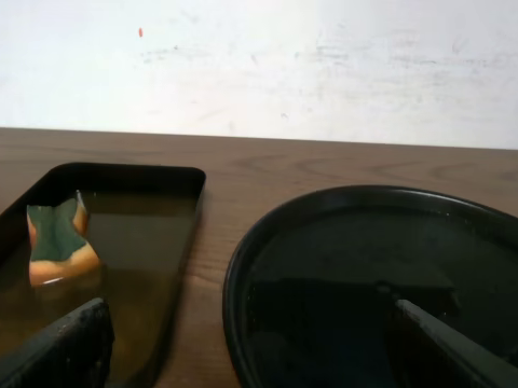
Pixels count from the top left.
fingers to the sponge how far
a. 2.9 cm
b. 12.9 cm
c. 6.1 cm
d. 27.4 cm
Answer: d
